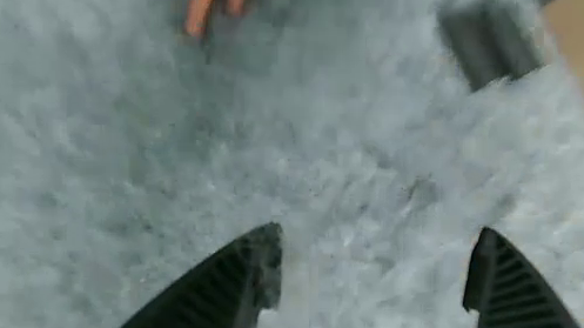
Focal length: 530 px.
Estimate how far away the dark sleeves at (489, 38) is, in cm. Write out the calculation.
Actual size ≈ 3.0 cm
Endpoints: (456, 57), (517, 24)
Apparent size = √((517 - 456)² + (57 - 24)²) = 69 px
Distance = focal length · actual size / apparent size = 530 · 3.0 / 69 = 23.0 cm
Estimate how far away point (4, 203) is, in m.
0.21
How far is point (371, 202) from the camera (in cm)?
23.1
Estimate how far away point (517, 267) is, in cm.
11.0
